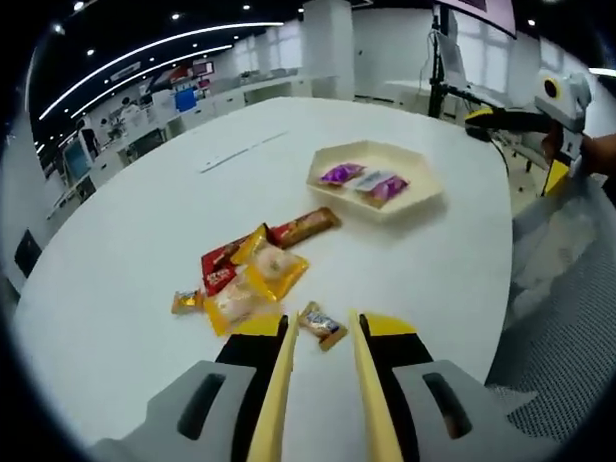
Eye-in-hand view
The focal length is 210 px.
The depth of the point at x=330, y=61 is 3208 mm.
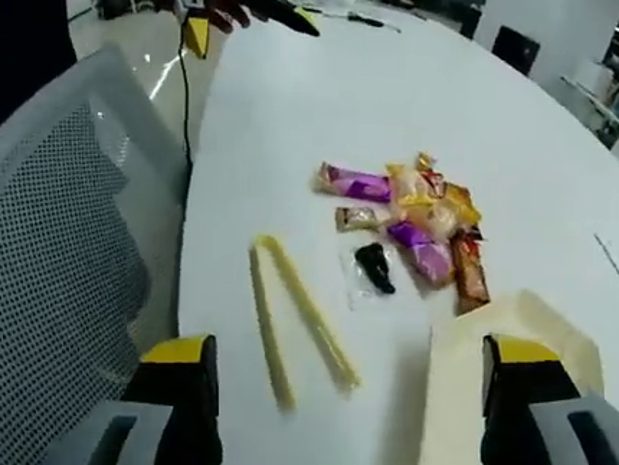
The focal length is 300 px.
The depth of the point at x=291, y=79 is 493 mm.
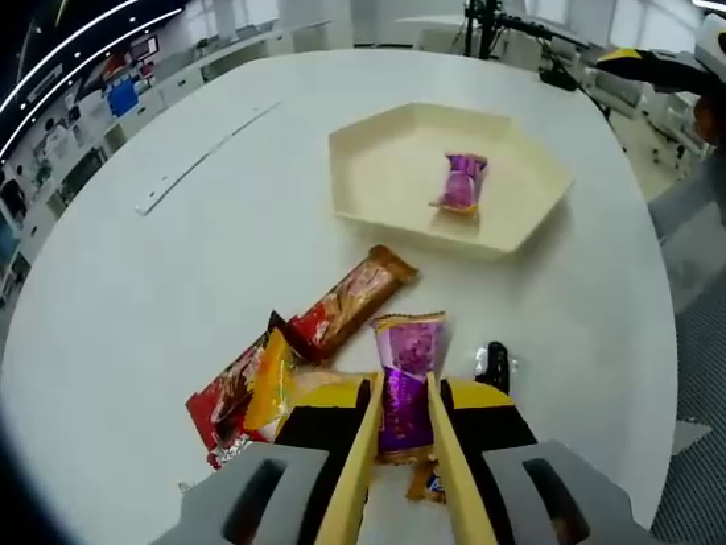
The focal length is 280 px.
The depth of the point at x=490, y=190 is 215 mm.
